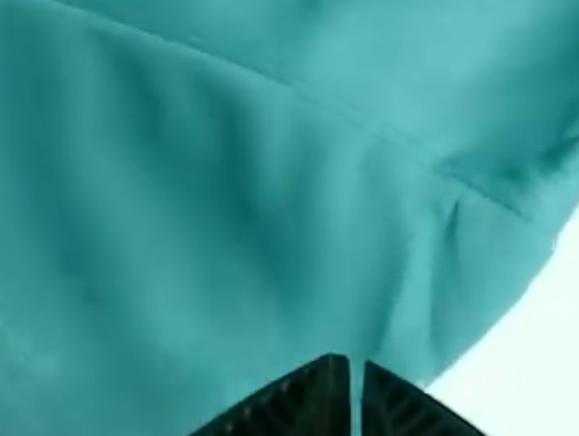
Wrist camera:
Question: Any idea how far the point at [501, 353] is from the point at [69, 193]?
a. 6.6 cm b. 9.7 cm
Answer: b

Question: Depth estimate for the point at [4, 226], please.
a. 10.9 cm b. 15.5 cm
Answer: b

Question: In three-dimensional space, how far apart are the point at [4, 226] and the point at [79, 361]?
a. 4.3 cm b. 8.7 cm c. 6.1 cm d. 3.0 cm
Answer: d

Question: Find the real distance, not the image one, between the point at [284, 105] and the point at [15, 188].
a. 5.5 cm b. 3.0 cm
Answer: a

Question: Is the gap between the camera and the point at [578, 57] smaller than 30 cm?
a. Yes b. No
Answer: a

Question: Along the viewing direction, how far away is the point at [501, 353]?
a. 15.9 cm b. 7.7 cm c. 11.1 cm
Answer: a

